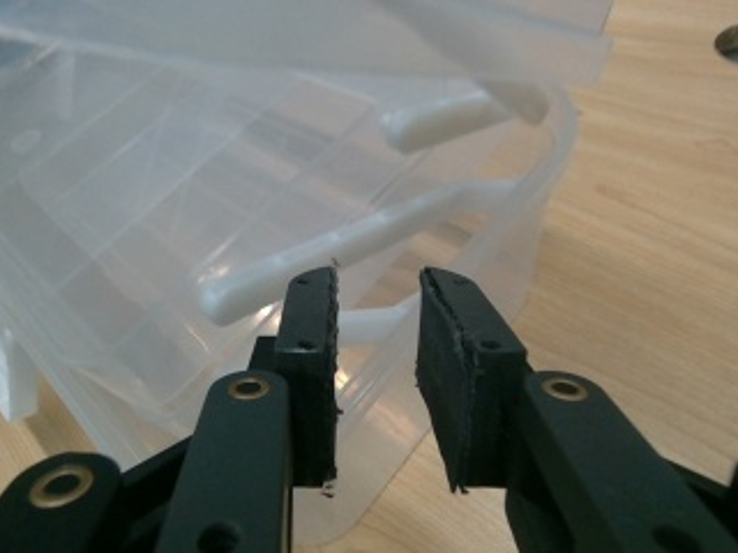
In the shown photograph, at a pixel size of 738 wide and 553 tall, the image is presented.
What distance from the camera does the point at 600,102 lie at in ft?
1.06

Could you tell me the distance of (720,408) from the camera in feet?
0.68

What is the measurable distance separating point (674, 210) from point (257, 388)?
26.5 centimetres

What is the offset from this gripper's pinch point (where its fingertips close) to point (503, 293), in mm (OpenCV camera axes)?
(58, 1, 113)

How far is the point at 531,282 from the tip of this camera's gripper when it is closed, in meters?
0.15

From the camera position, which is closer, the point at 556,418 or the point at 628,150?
the point at 556,418

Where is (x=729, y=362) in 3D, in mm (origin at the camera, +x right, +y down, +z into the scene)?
(150, 36, 218)

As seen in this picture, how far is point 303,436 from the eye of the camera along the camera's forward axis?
0.251ft

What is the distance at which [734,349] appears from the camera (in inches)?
8.70

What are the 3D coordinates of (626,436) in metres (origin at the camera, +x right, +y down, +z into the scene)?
(0.031, 0.019, 0.063)

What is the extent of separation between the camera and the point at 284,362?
7.5 cm

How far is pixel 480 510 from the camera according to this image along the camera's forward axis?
0.653 ft

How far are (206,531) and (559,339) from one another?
21.4 cm

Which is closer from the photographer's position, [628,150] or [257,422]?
[257,422]

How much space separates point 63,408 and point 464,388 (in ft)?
0.84

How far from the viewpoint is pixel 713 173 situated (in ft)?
0.91

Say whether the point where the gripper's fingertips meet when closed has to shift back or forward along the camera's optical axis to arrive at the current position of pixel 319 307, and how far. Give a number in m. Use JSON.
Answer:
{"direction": "back", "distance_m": 0.024}

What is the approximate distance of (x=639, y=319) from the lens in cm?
23.5

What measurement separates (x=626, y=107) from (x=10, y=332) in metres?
0.35

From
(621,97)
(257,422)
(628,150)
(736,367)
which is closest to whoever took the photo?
(257,422)

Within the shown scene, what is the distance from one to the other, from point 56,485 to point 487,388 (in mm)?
58

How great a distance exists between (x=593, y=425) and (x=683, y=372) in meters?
0.19

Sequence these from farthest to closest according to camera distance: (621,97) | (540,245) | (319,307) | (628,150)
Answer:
(621,97) → (628,150) → (540,245) → (319,307)

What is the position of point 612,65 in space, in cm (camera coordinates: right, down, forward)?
(16.0, -13.9, 34.1)

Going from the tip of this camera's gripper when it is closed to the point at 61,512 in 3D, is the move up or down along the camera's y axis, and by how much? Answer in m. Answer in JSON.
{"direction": "down", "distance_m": 0.018}

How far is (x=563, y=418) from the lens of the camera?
2.59 inches

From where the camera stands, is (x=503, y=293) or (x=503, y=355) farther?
(x=503, y=293)
